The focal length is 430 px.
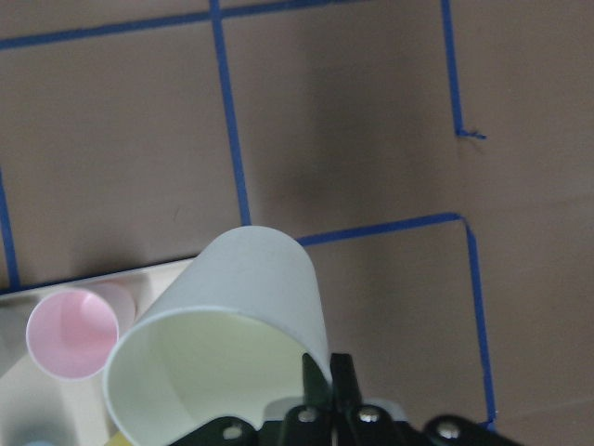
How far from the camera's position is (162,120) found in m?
0.44

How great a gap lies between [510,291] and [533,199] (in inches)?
4.15

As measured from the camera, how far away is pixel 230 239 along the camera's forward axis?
0.19 m

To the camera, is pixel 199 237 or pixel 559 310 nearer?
pixel 199 237

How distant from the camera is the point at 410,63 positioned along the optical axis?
1.506 ft

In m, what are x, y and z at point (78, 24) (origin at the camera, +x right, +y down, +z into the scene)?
(-0.221, -0.201, 0.430)

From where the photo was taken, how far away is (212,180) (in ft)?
1.47

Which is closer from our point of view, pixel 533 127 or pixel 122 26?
pixel 122 26

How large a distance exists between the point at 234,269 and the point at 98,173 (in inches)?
13.57

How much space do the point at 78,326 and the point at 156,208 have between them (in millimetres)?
137

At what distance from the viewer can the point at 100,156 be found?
438mm

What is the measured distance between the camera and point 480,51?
1.523 feet

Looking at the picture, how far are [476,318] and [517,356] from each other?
6.7 centimetres

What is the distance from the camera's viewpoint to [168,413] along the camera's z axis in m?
0.16

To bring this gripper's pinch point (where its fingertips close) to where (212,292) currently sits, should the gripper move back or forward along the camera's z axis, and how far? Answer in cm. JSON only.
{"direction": "back", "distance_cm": 2.3}

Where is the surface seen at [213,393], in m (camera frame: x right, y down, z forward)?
(-0.036, 0.071, 0.181)

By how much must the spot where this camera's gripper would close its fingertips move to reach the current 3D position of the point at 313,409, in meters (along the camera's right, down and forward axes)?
(-0.009, -0.008, -0.044)

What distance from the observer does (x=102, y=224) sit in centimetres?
44.2

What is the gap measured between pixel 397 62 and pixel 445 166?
122 millimetres

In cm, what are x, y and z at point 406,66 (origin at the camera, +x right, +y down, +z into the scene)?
(11.4, -16.9, 45.9)

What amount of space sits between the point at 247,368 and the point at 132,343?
2.30 inches

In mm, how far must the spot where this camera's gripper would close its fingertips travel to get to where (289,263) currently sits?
48

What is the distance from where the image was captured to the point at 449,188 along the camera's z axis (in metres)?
0.47

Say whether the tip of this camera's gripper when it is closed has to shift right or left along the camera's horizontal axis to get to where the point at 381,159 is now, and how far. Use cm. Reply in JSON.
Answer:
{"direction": "right", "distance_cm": 7.6}

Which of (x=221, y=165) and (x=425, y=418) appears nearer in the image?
(x=221, y=165)
